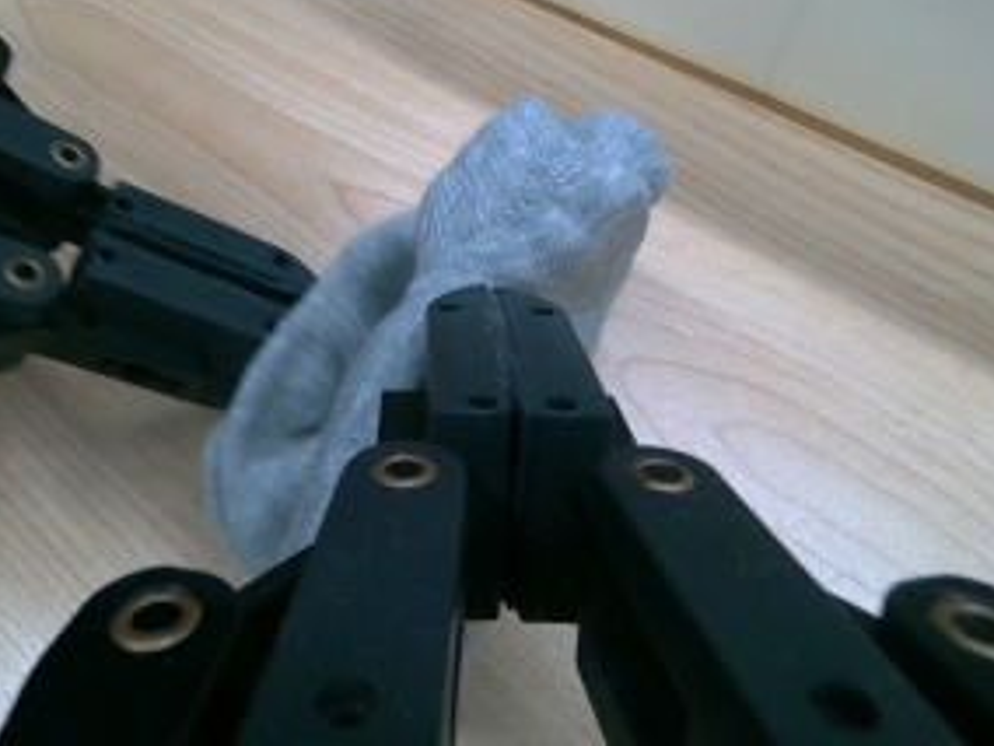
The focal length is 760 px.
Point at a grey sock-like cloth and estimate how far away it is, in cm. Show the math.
Pixel: (526, 222)
Edge pixels: (215, 514), (649, 138)
Apparent size = sqrt((649 - 215)**2 + (514 - 138)**2) = 574 px
Physical size ~ 7.3 cm
Depth = focal length * physical size / apparent size = 760 * 7.3 / 574 = 9.7 cm
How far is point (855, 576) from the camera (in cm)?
12.5
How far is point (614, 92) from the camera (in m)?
0.191
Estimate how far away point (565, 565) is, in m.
0.076
